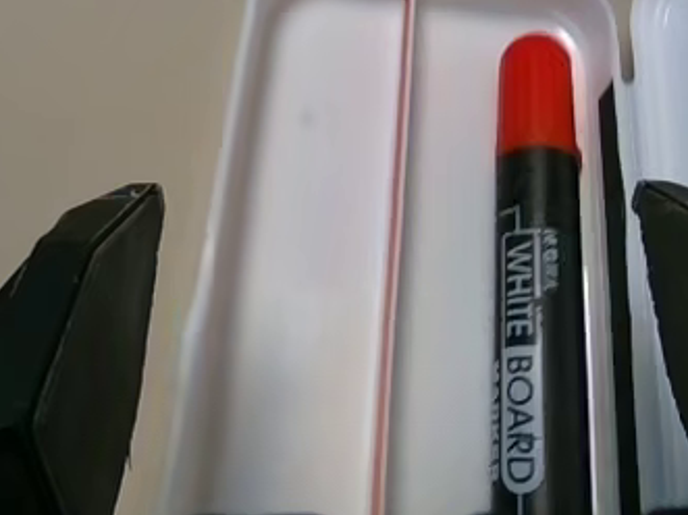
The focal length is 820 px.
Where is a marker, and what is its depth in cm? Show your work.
Position in the image: (539, 414)
Opposite edges: (496, 288), (579, 286)
Apparent size = √((579 − 496)² + (288 − 286)²) = 83 px
Actual size ≈ 1.6 cm
Depth = focal length × actual size ÷ apparent size = 820 × 1.6 ÷ 83 = 15.8 cm
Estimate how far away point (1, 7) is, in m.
0.20
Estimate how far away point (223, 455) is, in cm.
15.6
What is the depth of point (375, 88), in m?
0.19
